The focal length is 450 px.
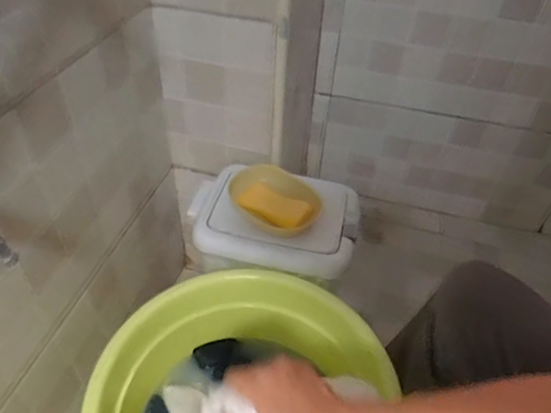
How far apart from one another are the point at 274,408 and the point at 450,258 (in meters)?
0.87

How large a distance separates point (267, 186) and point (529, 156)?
27.75 inches

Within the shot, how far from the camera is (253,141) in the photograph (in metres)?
0.77

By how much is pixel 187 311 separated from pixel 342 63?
2.201ft

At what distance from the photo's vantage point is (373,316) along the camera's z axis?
3.265ft

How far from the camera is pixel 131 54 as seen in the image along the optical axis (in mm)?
648

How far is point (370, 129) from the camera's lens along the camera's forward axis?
3.626 feet

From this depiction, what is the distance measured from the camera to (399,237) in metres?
1.14

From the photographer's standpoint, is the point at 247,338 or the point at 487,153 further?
the point at 487,153

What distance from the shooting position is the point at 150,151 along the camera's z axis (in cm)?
78.2

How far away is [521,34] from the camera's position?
90.1 centimetres

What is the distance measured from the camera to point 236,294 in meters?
0.66

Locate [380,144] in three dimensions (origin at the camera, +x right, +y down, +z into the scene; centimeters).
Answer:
(26.3, -15.4, 112.6)

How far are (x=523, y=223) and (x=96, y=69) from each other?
107.8 cm

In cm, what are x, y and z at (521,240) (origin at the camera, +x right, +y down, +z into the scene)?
(63.6, 8.7, 116.4)

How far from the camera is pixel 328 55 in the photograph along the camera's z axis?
1025 millimetres

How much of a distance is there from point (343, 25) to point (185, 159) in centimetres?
45.3

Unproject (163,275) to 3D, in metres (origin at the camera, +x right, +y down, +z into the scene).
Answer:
(-0.224, 0.138, 0.899)

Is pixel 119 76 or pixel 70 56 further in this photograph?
pixel 119 76

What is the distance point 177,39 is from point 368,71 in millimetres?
478

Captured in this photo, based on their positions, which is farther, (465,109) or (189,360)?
(465,109)

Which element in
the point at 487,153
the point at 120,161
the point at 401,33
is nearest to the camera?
the point at 120,161

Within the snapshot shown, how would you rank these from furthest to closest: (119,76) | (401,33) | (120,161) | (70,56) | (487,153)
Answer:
(487,153)
(401,33)
(120,161)
(119,76)
(70,56)
